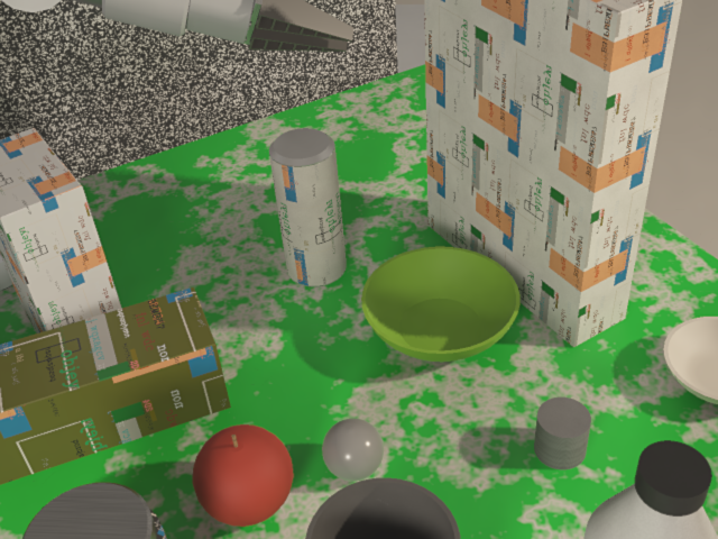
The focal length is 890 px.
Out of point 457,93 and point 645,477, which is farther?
point 457,93

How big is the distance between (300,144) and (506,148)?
16.3 centimetres

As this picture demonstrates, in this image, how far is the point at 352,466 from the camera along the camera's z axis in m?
0.598

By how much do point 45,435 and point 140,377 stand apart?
0.256 feet

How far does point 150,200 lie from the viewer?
2.946ft

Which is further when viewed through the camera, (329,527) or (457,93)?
(457,93)

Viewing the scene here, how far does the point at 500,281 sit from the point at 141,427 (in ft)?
1.000

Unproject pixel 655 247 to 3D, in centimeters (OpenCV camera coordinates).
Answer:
(26.4, -1.9, 79.3)

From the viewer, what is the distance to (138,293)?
790mm

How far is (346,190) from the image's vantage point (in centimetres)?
89.0

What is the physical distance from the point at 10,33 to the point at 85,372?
47.6 cm

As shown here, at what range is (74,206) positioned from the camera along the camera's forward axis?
63.2 cm

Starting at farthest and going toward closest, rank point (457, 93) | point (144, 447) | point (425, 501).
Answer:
point (457, 93)
point (144, 447)
point (425, 501)

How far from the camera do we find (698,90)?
274.0 cm

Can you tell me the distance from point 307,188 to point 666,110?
221.6cm

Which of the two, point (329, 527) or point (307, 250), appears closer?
point (329, 527)

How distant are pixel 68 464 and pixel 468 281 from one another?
1.136 ft

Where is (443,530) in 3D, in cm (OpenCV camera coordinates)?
(4.7, 14.3, 49.0)

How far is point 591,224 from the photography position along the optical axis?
0.627 meters

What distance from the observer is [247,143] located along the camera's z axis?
3.176ft

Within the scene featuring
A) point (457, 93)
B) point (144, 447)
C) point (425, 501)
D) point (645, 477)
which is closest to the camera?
point (645, 477)

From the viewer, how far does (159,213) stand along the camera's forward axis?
87.9 cm

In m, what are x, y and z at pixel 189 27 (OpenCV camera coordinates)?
(-0.152, -0.216, 0.798)
